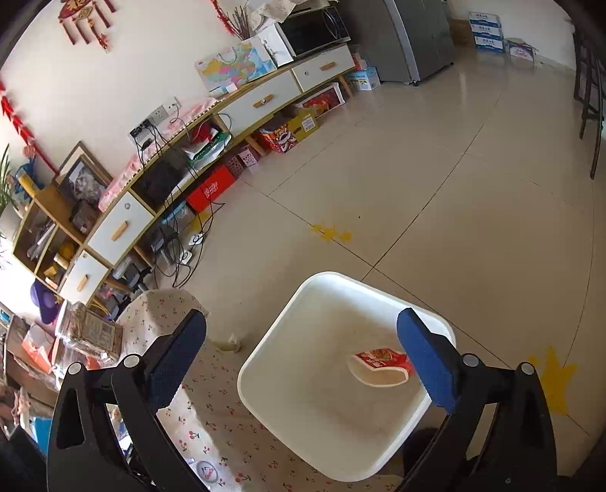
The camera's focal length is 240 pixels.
What's the camera's distance to the point at (381,287) (millimetres)? Use a full sentence.
The distance from the camera to the point at (381,287) is 548 mm.
What distance is the point at (256,228) from the camera at (millimetres)? Use a full sentence.
The distance from the camera to the point at (256,228) is 890 mm.
Order the point at (193,68) and the point at (407,292) by distance to the camera: which is closest? Use a full sentence.
Depth-wise, of the point at (193,68) and the point at (407,292), the nearer is the point at (407,292).
How far does the point at (166,98) lie from the point of view of this shot (millimetres)? Use a full sentence.
The depth of the point at (166,98) is 957 mm.
Say how far the point at (193,68) is from the point at (256,228). Give it in millimetres. Use a full sentence.
The estimated distance from the point at (256,228) to the point at (193,68) is 1043 mm.
